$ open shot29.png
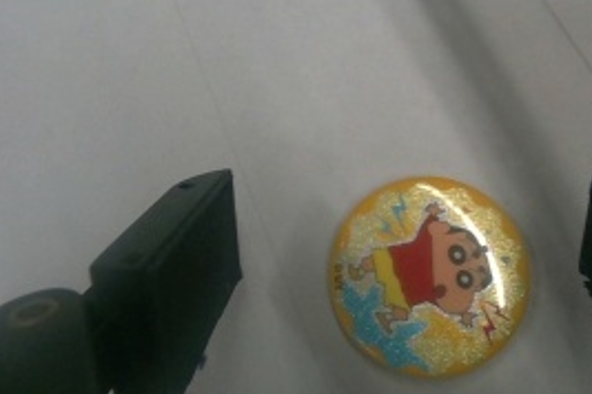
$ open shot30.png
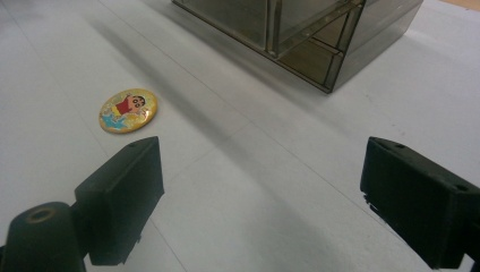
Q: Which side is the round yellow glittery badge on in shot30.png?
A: left
